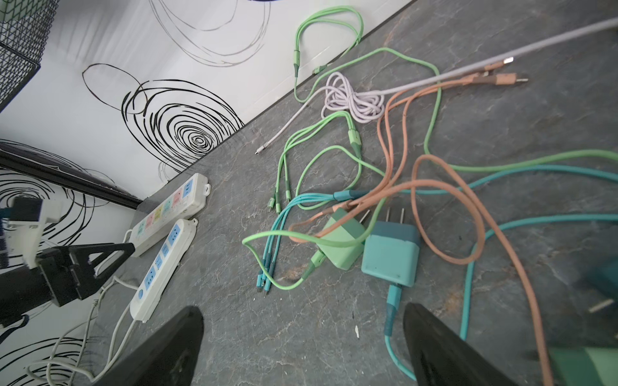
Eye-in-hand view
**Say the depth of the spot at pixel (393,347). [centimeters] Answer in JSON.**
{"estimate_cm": 17.6}

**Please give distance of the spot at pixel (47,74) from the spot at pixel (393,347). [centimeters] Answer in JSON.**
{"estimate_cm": 74.6}

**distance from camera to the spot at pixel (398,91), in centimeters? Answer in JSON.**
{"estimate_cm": 27.3}

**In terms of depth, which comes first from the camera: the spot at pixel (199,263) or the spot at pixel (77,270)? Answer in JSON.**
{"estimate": "spot at pixel (77,270)"}

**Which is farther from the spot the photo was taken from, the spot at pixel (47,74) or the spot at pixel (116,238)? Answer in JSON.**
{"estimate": "spot at pixel (116,238)"}

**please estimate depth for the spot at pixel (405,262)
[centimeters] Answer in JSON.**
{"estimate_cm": 17.1}

